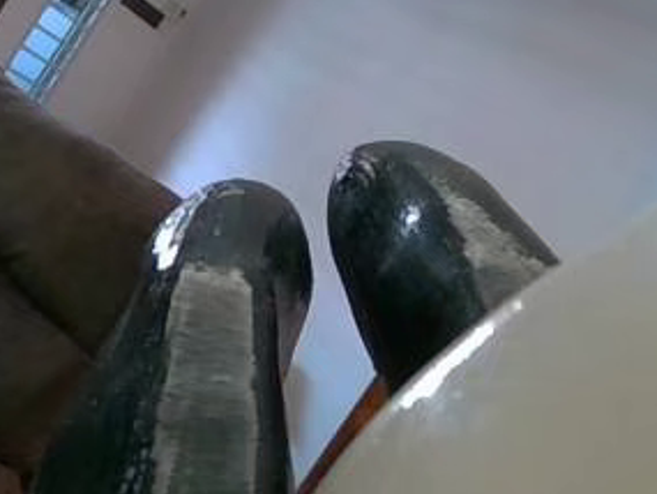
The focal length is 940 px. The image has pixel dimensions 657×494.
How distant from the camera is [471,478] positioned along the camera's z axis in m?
0.074

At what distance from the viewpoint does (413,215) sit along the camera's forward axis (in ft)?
0.275

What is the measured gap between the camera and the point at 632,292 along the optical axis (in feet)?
0.255

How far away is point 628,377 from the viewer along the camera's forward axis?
0.239 feet

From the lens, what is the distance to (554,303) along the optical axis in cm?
8.3

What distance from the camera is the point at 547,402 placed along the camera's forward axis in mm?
75

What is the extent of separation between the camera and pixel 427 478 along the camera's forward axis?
77 millimetres

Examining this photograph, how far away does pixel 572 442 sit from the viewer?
7.2cm
